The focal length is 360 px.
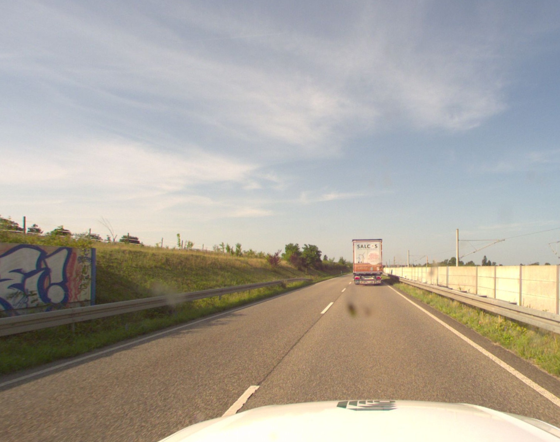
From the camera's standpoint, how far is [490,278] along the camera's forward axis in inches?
1122

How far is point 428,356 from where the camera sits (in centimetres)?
549

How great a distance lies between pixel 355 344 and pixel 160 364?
3.46m

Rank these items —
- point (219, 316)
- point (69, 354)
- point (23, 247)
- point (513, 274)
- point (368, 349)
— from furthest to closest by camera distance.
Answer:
point (513, 274) > point (219, 316) > point (23, 247) > point (69, 354) > point (368, 349)

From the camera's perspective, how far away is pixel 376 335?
297 inches

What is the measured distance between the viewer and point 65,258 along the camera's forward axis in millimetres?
11794

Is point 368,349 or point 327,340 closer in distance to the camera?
point 368,349

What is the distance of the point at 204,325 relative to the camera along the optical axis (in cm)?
1065

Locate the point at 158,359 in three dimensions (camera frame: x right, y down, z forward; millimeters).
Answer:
(-2086, 2442, 6762)

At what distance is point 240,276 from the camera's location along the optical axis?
1249 inches

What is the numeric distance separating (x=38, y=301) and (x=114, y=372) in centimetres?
618

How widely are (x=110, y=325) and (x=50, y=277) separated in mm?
2833

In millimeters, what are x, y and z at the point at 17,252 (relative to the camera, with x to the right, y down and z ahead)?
(-6235, 859, 10459)

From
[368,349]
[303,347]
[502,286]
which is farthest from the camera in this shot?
[502,286]

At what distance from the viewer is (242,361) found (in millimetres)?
6044

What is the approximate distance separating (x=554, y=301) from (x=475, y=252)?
72.6ft

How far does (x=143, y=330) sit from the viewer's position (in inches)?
374

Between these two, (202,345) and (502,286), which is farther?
(502,286)

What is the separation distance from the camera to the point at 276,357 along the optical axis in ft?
19.9

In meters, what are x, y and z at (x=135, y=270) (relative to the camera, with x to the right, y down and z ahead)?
(-6.99, 2.57, 20.05)

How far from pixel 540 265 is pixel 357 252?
13985mm

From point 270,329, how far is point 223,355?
9.41 feet

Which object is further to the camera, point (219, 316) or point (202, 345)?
point (219, 316)
